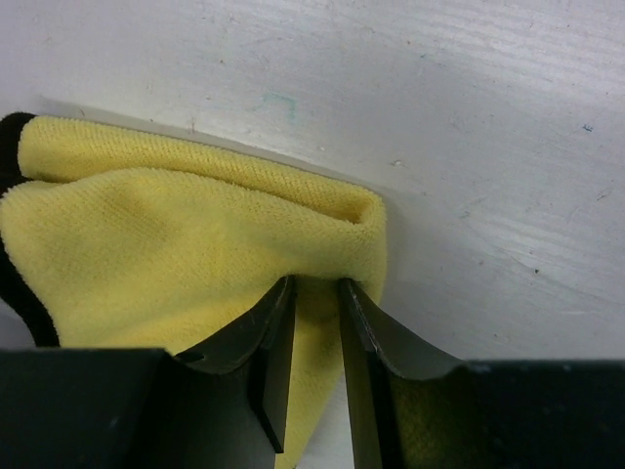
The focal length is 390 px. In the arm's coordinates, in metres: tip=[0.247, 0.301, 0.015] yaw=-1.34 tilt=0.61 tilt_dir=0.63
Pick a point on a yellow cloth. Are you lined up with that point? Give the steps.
Yellow cloth: at (150, 238)
Spot straight below the gripper: (316, 286)
Offset right in the image: about -0.061 m
Offset up in the image: about 0.019 m
Image right, in the arm's axes = (cos(yaw), sin(yaw)) = (cos(-1.34), sin(-1.34)) = (0.229, -0.973)
Image up, in the arm's axes = (-sin(yaw), cos(yaw)) = (0.973, 0.229)
Move = offset right * image right + offset up * image up = -0.061 * (0.229, -0.973) + 0.019 * (0.973, 0.229) = (0.005, 0.064) m
Goal = tip + move = (0.247, 0.301) + (0.005, 0.064) = (0.252, 0.365) m
Length of the move = sqrt(0.005^2 + 0.064^2) = 0.064 m
Lined up (within 0.02 m)? 0.064 >= 0.02, so no
